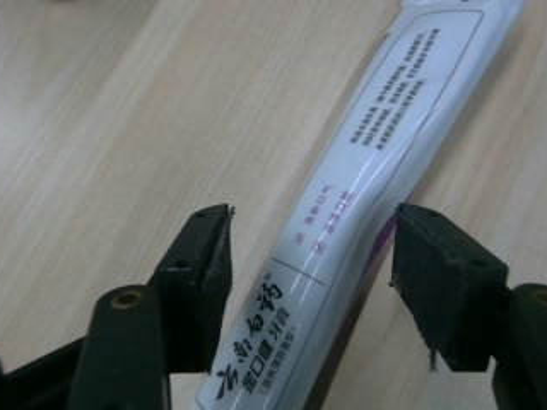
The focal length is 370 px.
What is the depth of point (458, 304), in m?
0.066
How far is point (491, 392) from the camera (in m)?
0.111
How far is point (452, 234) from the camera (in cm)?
7.7
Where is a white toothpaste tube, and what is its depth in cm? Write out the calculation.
Position in the image: (445, 33)
Edge pixels: (310, 178), (387, 220)
Size in the image = sqrt((387 - 310)^2 + (220 - 178)^2) = 88 px
Actual size ≈ 2.7 cm
Depth = focal length * actual size / size in the image = 370 * 2.7 / 88 = 11.4 cm
